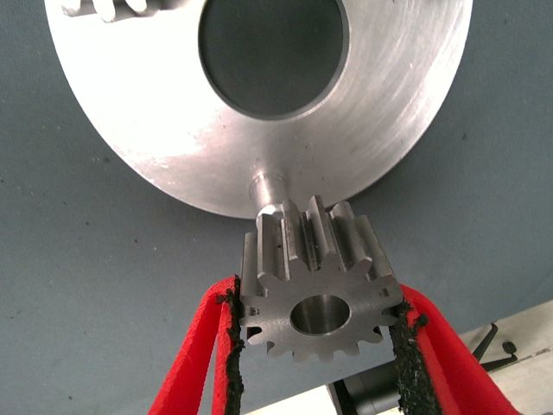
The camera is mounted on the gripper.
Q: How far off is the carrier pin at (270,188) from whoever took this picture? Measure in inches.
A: 5.0 inches, roughly.
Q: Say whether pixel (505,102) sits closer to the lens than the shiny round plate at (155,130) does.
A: no
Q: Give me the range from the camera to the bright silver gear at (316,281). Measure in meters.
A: The camera is 0.078 meters from the bright silver gear at (316,281).
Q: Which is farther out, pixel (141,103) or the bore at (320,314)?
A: Pixel (141,103), by depth.
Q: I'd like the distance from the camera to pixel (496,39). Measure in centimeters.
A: I'd estimate 12.7 centimeters.
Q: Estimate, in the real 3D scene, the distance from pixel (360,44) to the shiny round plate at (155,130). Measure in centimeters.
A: About 7.7 centimeters, straight-line.
